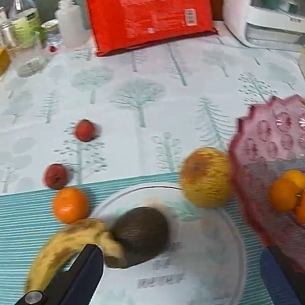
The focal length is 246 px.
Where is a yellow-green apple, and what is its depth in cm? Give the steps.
Location: (205, 176)
Edge pixels: (203, 147), (206, 208)
Apparent size = √((206 − 203)² + (208 − 147)²) = 61 px
True size ≈ 7.0 cm
Depth = focal length × true size / apparent size = 246 × 7.0 / 61 = 28.2 cm
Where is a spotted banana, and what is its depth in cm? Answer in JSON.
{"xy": [60, 257], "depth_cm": 23.8}
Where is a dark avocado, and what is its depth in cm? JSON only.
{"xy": [139, 235], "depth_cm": 23.6}
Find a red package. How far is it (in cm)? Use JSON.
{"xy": [149, 13], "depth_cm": 42.7}
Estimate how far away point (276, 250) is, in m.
0.105
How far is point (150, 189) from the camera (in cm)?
31.6
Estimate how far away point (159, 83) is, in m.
0.424
